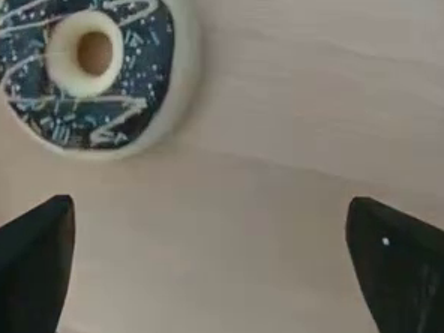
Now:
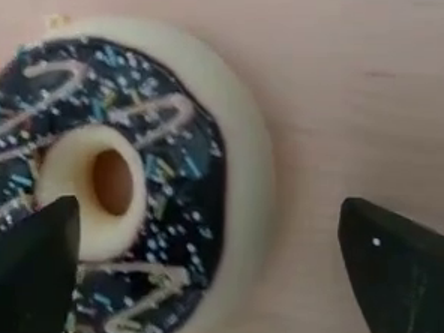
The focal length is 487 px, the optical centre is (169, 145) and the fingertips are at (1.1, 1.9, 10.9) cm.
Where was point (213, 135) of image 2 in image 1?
[169, 21]
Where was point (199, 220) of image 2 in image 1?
[156, 69]
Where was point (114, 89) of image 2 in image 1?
out of view
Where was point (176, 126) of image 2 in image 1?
[146, 14]
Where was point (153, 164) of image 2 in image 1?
[130, 35]
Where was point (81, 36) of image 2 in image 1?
out of view
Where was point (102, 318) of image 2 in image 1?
[89, 130]
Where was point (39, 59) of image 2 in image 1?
out of view
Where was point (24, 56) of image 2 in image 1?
out of view
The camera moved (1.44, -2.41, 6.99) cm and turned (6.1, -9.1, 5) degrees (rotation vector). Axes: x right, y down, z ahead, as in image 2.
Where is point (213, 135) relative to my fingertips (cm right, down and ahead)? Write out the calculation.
Same point in image 1: (169, 21)
Lens distortion: small
Corrected for the turn = (169, 21) rotated by (-6.1, 9.1, -5) degrees = (238, 71)
Disparity in y = 71 − 135 = -64 px
Pixels from centre = 71 − 145 = -74 px
Depth = (focal length × move down − pixels from centre × move ahead) / disparity = (487 × (-2.41) − (-74) × 6.99) / (-64) = (-1173.67 − (-517.26)) / (-64) = -656.41 / (-64) = 10.3 cm
Right of the camera = (x − centre x) × depth / focal length = (213 − 169) × 10.3 / 487 = 0.9 cm
Down from the camera = (y − centre y) × depth / focal length = (135 − 145) × 10.3 / 487 = -0.2 cm
Offset = (right, down, depth) − fingertips = (0.9, -0.2, 10.3) − (1.1, 1.9, 10.9) = (-0.2, -2.1, -0.6) cm
Is that point where the fingertips would close? no
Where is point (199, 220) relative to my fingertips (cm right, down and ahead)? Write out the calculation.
Same point in image 1: (156, 69)
Lens distortion: small
Corrected for the turn = (156, 69) rotated by (-6.1, 9.1, -5) degrees = (229, 119)
Disparity in y = 119 − 220 = -101 px
Pixels from centre = 119 − 145 = -26 px
Depth = (focal length × move down − pixels from centre × move ahead) / disparity = (487 × (-2.41) − (-26) × 6.99) / (-101) = (-1173.67 − (-181.74)) / (-101) = -991.93 / (-101) = 9.8 cm
Right of the camera = (x − centre x) × depth / focal length = (199 − 169) × 9.8 / 487 = 0.6 cm
Down from the camera = (y − centre y) × depth / focal length = (220 − 145) × 9.8 / 487 = 1.5 cm
Offset = (right, down, depth) − fingertips = (0.6, 1.5, 9.8) − (1.1, 1.9, 10.9) = (-0.5, -0.4, -1.1) cm
Is that point where the fingertips would close? yes
